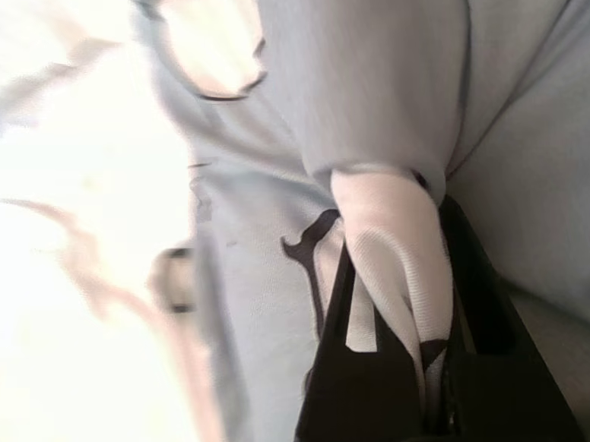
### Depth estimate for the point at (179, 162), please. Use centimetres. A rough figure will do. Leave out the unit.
49

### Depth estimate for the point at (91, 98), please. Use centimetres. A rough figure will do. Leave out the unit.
60

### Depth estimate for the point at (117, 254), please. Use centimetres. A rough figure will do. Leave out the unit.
52

